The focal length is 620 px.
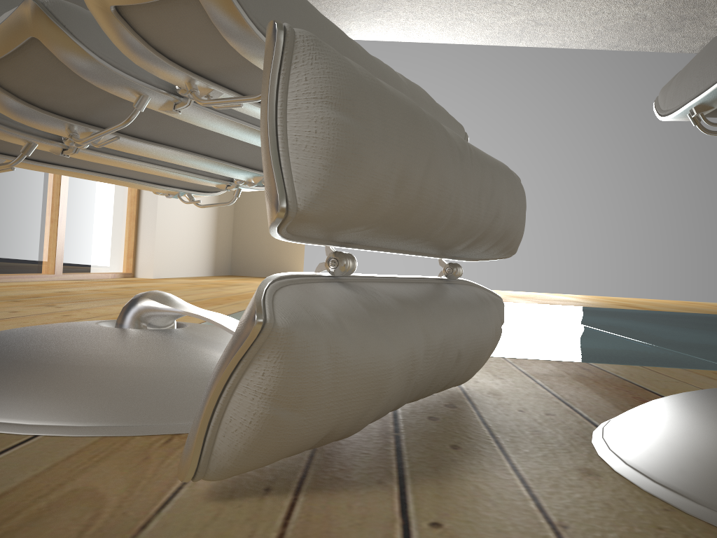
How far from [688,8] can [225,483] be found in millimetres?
5911

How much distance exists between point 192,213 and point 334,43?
15.0 feet

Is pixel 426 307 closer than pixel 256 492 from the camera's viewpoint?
No

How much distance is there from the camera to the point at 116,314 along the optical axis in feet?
5.14

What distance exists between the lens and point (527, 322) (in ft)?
6.81

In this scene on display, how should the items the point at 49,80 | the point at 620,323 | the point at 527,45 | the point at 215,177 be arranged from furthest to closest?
the point at 527,45 → the point at 620,323 → the point at 215,177 → the point at 49,80

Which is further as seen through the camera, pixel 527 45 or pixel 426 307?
pixel 527 45

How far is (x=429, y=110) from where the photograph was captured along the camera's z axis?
757mm

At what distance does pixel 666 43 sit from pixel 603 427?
632 centimetres

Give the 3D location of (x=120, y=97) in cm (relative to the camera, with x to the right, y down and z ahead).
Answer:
(-22, -14, 56)

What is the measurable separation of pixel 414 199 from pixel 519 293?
5.13 meters

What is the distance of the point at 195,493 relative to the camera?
41cm

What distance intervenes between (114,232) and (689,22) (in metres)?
5.04

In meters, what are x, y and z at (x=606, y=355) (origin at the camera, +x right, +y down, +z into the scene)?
(0.51, 0.22, 1.28)

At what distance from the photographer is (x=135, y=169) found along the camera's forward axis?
0.78m

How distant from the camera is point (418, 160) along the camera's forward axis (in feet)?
1.48

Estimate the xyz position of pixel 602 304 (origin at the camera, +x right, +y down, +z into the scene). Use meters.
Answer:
(1.59, 0.35, 4.05)

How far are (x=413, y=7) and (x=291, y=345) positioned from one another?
5.53 meters

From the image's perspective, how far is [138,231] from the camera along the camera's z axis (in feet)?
13.7

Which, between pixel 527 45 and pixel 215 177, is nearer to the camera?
pixel 215 177

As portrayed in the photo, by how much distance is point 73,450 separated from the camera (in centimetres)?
48

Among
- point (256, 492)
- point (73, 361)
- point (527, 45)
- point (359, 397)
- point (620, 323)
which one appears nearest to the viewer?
point (256, 492)

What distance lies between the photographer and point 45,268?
3112mm
